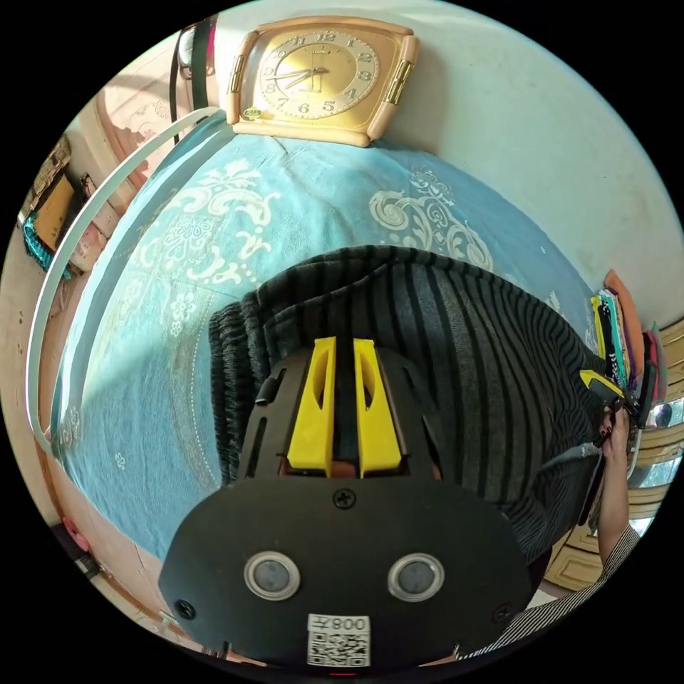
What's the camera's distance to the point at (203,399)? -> That's 7.7 inches.
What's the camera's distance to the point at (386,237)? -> That's 11.2 inches.
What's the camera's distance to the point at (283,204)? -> That's 10.4 inches.
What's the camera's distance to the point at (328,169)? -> That's 11.7 inches.
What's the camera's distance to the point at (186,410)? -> That's 7.4 inches.
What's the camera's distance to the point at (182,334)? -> That's 8.0 inches.
